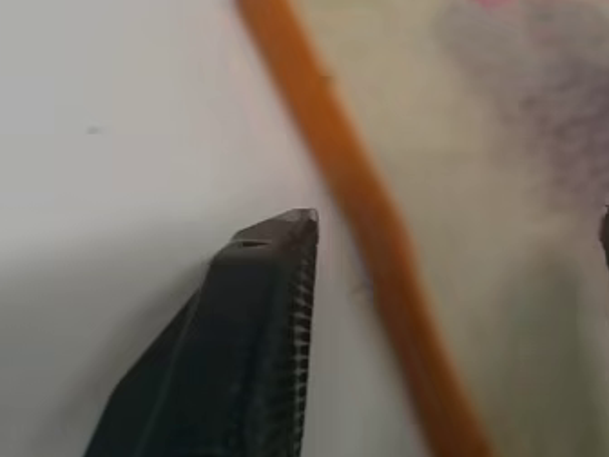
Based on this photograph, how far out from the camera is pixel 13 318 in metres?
0.097

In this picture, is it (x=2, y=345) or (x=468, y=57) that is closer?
(x=2, y=345)

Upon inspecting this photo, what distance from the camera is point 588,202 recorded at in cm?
12.2

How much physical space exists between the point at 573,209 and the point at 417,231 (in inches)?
1.29

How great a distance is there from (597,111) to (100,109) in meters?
0.092

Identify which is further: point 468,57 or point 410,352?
point 468,57

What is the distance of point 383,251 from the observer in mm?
108

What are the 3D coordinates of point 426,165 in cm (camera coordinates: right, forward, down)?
(1.9, 11.3, -1.0)

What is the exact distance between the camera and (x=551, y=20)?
0.148 meters

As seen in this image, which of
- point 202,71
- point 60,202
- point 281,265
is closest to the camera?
point 281,265

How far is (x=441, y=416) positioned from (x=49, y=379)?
0.051 m

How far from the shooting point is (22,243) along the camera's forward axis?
0.334 ft

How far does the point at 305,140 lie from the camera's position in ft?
0.413

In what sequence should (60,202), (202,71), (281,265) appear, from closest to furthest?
(281,265) < (60,202) < (202,71)

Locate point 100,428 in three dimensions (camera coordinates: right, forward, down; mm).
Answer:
(-18, 69, 18)

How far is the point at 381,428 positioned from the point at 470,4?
8.5cm

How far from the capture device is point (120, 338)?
3.90 inches

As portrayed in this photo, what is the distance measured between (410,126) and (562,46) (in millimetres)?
51

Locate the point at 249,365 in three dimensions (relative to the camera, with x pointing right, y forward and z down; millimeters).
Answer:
(-5, 69, 13)

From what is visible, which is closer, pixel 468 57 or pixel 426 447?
pixel 426 447

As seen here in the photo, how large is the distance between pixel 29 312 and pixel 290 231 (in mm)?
34

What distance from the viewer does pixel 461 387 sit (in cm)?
9.6

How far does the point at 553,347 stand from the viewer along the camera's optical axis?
10.3cm
